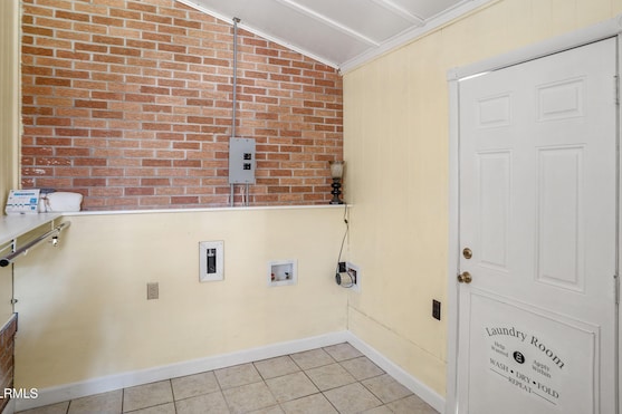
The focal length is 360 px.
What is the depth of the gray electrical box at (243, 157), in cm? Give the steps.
Edges: (242, 137), (242, 184)
True size ≈ 38.6 cm
Size in the image = 184 - 137 = 47 px
Depth = focal length · true size / size in the image = 360 · 38.6 / 47 = 295.7 cm
